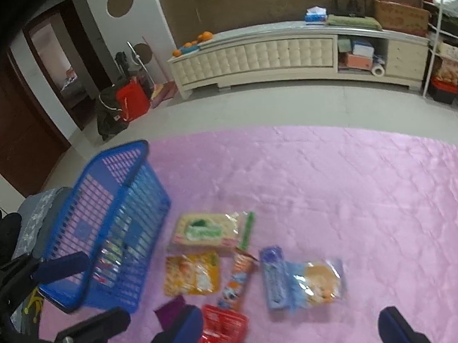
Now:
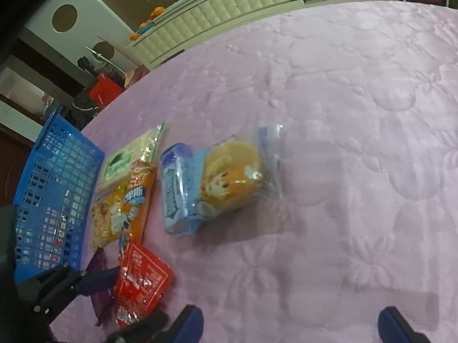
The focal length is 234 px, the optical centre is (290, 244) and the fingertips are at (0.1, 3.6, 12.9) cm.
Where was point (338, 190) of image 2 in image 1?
[373, 304]
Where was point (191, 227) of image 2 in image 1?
[291, 311]
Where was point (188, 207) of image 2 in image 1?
[294, 301]
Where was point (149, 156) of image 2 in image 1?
[238, 237]
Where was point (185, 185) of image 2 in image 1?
[291, 285]
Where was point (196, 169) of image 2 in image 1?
[298, 277]
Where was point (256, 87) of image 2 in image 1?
[330, 216]
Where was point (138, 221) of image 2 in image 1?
[240, 295]
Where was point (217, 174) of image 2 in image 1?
[316, 287]
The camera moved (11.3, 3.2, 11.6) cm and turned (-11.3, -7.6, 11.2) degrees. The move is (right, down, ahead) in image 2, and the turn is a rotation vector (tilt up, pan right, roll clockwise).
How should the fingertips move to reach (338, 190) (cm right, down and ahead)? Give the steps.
In image 1: (373, 304)
Lens distortion: too large to triangulate
Depth ≈ 13.9 cm
Right of the camera = (x − centre x) × depth / focal length = (338 − 290) × 13.9 / 234 = 2.9 cm
Down from the camera = (y − centre y) × depth / focal length = (190 − 244) × 13.9 / 234 = -3.2 cm
From the fingertips = (right, down, depth) − fingertips = (2.9, -3.2, 13.9) − (0.1, 3.6, 12.9) = (2.8, -6.8, 1.0) cm
Between the fingers? no
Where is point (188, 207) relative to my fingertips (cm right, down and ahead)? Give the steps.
In image 1: (294, 301)
Lens distortion: small
Corrected for the turn = (294, 301) rotated by (11.3, 7.6, -11.2) degrees = (331, 250)
Parallax in x = 331 − 188 = 143 px
Pixels from centre = 331 − 290 = 41 px
Depth = (focal length × move right − pixels from centre × move ahead) / parallax = (234 × 11.3 − 41 × 11.6) / 143 = (2644.2 − 475.6) / 143 = 2168.6 / 143 = 15.2 cm
Right of the camera ≈ -7.2 cm
Down from the camera ≈ -2.6 cm
From the fingertips = (right, down, depth) − fingertips = (-7.2, -2.6, 15.2) − (0.1, 3.6, 12.9) = (-7.3, -6.2, 2.3) cm
Between the fingers? no
